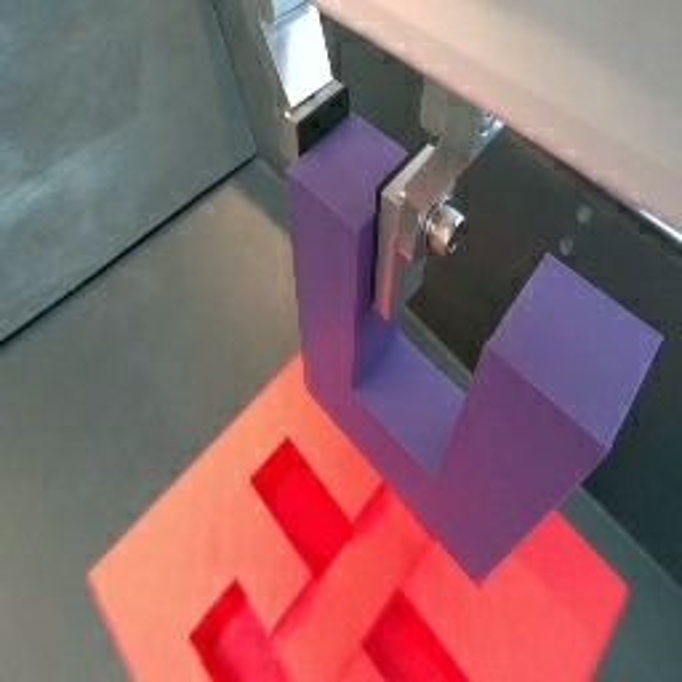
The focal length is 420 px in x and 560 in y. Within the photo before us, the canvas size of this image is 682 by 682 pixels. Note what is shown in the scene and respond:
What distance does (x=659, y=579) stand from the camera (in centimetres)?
29.9

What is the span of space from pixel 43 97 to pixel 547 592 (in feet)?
1.655

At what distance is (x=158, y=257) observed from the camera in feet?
1.384

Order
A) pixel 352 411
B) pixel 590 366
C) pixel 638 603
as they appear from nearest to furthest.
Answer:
pixel 590 366
pixel 352 411
pixel 638 603

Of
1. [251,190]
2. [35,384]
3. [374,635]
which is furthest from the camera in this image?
[251,190]

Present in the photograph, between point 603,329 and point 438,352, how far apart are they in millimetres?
272

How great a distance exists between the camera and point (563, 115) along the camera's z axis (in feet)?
0.205

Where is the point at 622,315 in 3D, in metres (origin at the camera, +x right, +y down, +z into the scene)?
(0.075, -0.005, 0.106)

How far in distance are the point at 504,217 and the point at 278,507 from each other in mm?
232

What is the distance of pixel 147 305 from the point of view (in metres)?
0.397

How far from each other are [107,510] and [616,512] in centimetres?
38.8

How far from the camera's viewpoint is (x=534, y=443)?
107 millimetres

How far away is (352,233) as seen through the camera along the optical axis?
0.394 feet

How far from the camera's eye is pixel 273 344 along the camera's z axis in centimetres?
37.9

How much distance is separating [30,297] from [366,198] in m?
0.389

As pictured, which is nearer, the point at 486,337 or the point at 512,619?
the point at 512,619

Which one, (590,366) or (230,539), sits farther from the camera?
(230,539)

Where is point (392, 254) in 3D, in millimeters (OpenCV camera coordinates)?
(18, -19, 125)

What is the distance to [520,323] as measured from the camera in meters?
0.106

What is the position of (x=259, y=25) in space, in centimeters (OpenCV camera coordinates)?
(-2.1, -6.8, 11.8)

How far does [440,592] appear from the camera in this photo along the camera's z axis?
0.801 feet

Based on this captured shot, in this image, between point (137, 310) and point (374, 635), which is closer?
point (374, 635)

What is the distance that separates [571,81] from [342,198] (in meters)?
0.072
